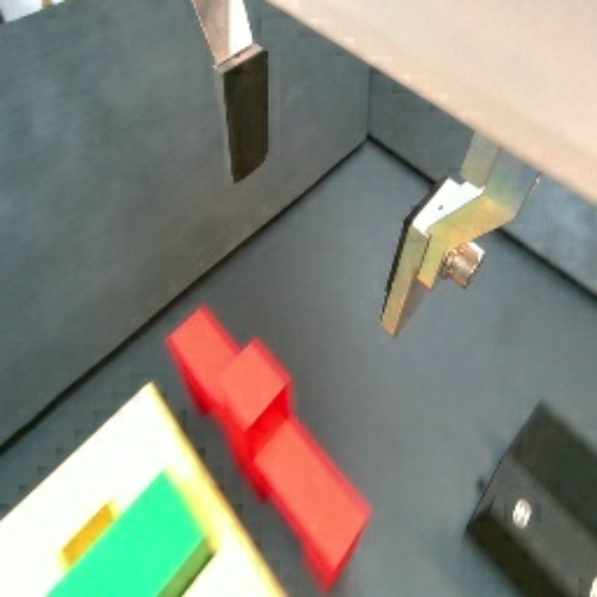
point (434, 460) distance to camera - 28.1 cm
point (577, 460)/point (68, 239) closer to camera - Point (577, 460)
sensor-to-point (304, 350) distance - 32.9 cm
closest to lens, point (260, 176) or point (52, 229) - Point (52, 229)
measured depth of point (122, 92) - 31.9 cm
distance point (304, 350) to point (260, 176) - 15.4 cm
